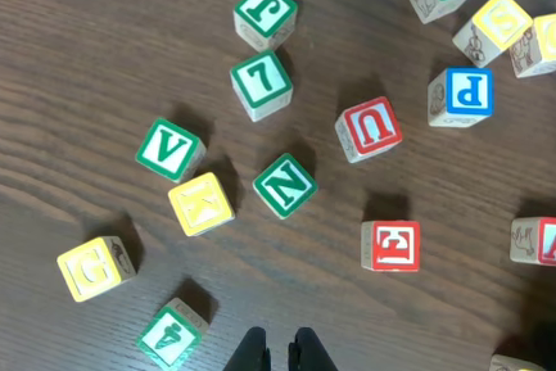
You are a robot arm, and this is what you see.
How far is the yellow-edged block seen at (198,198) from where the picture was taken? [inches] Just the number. 9.9
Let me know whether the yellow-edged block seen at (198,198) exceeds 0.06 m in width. Nope
